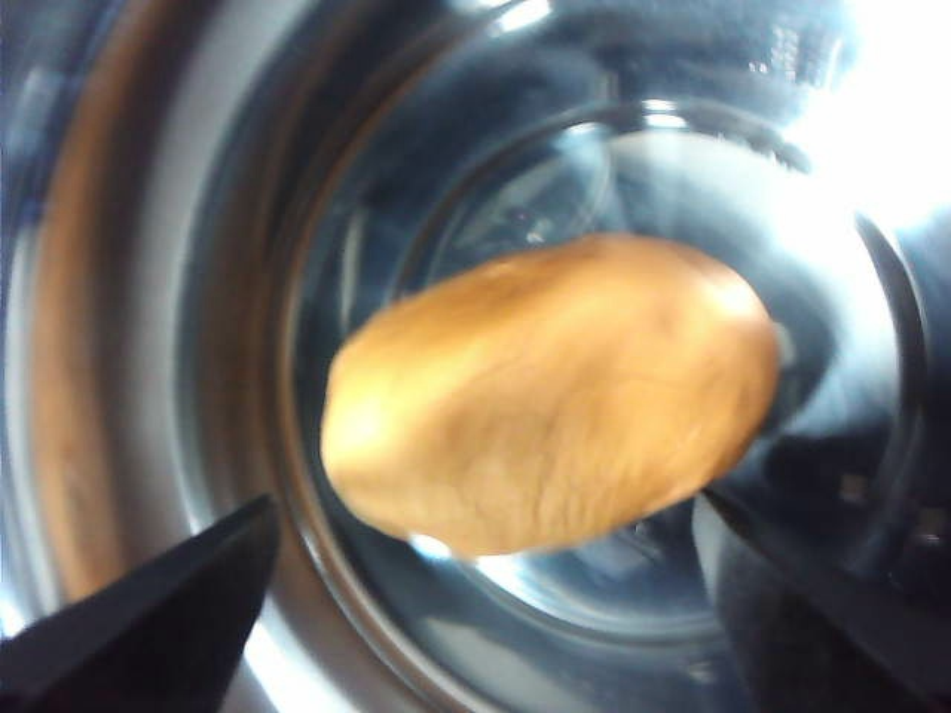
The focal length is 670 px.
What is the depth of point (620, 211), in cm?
16.3
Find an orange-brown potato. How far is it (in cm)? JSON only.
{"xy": [557, 394], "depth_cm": 11.0}
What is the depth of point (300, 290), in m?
0.180
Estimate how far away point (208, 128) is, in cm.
15.2
